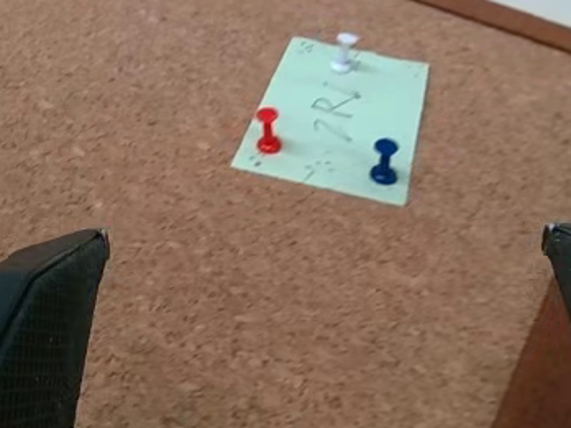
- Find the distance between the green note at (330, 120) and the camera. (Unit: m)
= 0.202
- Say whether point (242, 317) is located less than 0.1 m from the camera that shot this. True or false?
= False
